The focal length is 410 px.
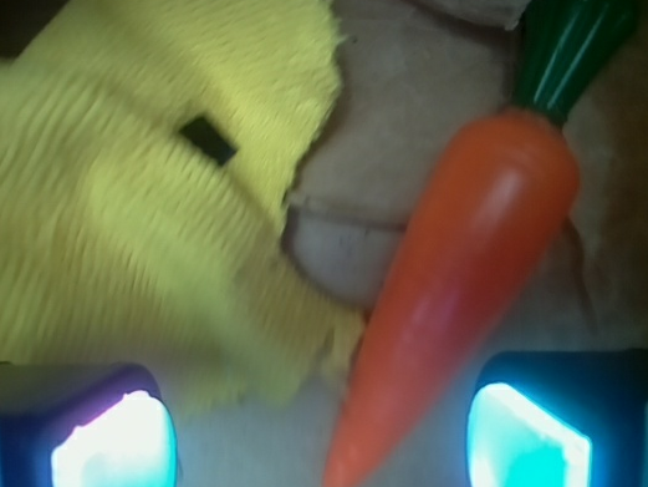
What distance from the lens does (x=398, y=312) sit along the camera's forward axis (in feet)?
0.302

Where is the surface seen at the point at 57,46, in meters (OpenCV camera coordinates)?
(-0.056, -0.042, 0.081)

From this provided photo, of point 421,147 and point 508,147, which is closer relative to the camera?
point 508,147

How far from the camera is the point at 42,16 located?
10.2 centimetres

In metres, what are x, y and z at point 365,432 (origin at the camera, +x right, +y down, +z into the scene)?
(0.010, 0.045, 0.098)

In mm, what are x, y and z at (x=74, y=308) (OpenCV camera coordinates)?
(-49, 13, 77)

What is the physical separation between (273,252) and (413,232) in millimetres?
33

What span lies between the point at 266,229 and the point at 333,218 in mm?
23

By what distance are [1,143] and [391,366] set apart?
89mm

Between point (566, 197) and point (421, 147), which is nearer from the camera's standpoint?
point (566, 197)

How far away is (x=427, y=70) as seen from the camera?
0.389 ft

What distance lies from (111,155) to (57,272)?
25 mm

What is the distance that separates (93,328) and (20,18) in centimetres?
9.0

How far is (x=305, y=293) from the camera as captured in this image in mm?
101

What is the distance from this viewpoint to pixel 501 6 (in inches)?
4.12

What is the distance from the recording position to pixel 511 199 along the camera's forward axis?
0.278 ft

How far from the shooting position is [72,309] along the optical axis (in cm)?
7.6

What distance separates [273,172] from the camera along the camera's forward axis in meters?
0.105

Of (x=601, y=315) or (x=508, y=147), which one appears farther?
(x=601, y=315)

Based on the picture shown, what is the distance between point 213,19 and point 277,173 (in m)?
0.040

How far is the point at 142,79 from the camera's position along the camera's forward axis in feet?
0.289
